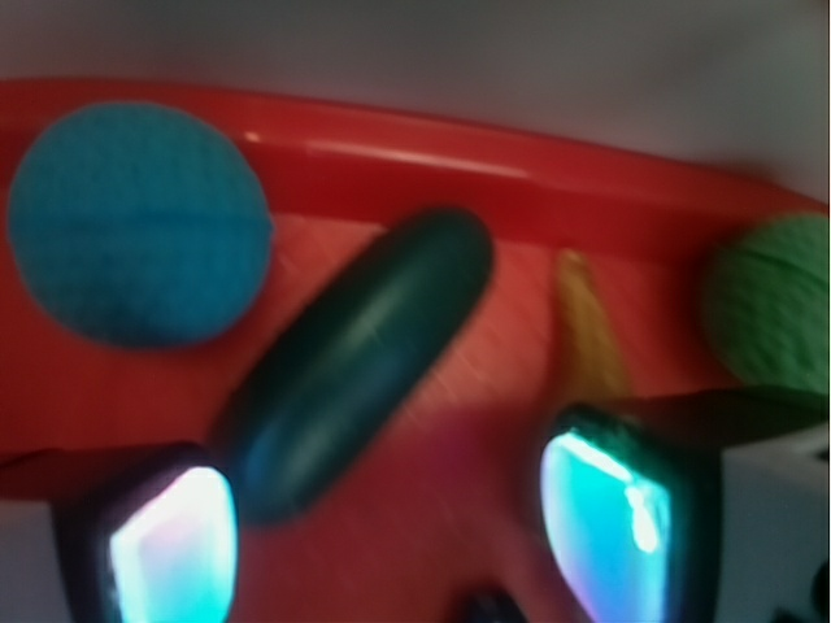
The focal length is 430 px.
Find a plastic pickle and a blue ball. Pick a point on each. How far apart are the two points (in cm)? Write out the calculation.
Plastic pickle: at (357, 357), depth ≈ 6.8 cm
Blue ball: at (136, 221), depth ≈ 5.5 cm
Offset in the image plane ≈ 3.4 cm
Depth offset = 6.8 - 5.5 = 1.3 cm
Total distance = √(offset in the image plane² + depth offset²) = √(3.4² + 1.3²) = 3.6 cm
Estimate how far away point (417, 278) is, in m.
0.073
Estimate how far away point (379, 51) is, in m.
0.074
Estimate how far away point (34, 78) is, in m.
0.080
